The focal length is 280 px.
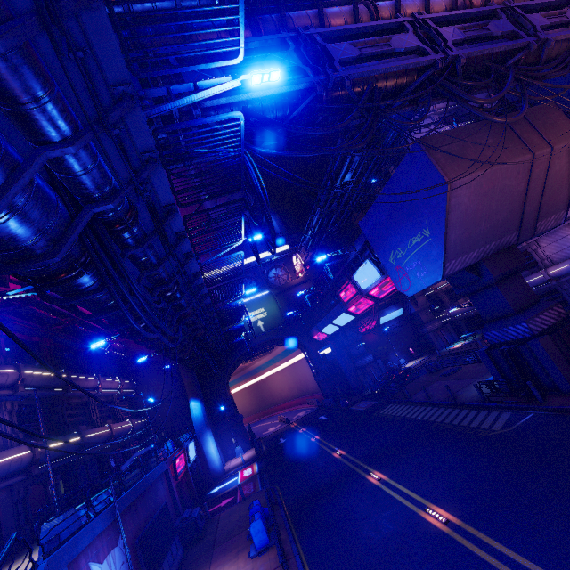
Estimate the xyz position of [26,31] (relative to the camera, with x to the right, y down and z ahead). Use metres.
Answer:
(-3.10, -3.04, 3.42)

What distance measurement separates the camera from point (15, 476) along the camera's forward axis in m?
14.9

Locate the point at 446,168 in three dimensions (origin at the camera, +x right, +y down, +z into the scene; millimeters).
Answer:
(7493, -5388, 13211)

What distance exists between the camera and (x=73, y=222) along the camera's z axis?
577 cm

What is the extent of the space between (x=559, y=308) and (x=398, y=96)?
559 inches

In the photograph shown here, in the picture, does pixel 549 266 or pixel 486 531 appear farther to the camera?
pixel 549 266

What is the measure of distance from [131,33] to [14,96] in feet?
23.2

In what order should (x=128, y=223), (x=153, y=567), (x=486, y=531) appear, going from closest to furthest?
(x=128, y=223) < (x=486, y=531) < (x=153, y=567)

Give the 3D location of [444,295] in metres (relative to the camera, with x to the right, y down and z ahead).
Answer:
(24.16, 1.55, 43.06)

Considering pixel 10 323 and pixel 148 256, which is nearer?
pixel 148 256

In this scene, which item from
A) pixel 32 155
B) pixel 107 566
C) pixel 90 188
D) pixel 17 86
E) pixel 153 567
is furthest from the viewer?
pixel 153 567

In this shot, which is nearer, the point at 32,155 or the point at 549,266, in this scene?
the point at 32,155

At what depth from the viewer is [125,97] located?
202 inches

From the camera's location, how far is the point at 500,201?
14750 mm

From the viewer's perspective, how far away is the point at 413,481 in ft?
42.1

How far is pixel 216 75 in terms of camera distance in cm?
853

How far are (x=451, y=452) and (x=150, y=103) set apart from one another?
1845 cm

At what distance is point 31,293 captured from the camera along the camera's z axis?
9.77 metres

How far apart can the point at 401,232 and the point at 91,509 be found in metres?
20.1

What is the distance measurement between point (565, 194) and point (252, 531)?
24.6m

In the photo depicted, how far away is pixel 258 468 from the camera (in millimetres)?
26281

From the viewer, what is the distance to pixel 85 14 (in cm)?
411

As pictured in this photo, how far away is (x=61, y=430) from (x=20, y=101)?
78.8ft
